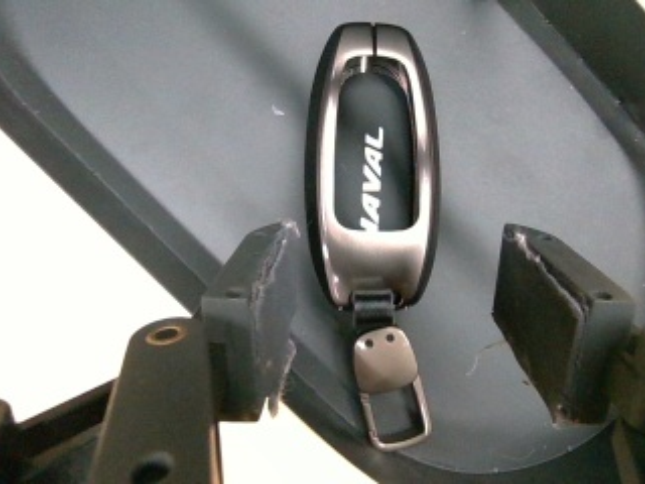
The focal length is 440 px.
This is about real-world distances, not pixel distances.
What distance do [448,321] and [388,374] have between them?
0.03 metres

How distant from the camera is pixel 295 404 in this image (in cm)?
14.5

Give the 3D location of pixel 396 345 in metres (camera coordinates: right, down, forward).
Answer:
(0.024, 0.033, 0.139)

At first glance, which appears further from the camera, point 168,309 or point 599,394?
point 168,309

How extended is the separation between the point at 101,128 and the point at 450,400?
0.15m

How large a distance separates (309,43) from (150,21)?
51 mm

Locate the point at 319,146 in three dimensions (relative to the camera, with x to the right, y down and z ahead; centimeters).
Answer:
(-0.1, -2.7, 12.5)

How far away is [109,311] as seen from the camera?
0.15m

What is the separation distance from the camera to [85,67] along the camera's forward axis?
14.5cm

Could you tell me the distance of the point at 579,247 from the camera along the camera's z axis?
0.500 ft

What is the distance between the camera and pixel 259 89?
5.76 inches

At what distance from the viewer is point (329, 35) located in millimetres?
133

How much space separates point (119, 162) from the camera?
0.14 m

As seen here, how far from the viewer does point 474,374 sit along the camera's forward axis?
5.95 inches

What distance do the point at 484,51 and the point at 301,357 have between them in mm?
124

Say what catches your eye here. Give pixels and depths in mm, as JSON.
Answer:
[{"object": "black oval tray", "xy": [579, 122], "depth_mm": 151}]

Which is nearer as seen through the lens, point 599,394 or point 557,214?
point 599,394
